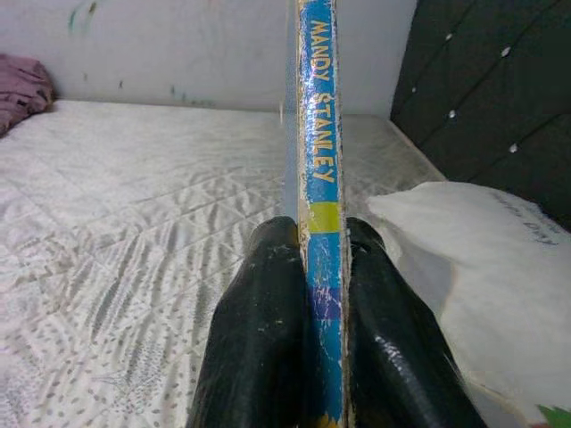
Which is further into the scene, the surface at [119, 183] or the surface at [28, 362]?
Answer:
the surface at [119, 183]
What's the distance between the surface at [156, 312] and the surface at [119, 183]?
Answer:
424 millimeters
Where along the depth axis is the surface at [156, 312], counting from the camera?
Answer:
551 millimeters
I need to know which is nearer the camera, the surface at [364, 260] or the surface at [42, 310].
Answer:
the surface at [364, 260]
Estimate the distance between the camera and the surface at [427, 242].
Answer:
558 millimeters
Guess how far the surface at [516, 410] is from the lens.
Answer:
357 millimeters
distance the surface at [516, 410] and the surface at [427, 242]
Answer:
252 millimeters
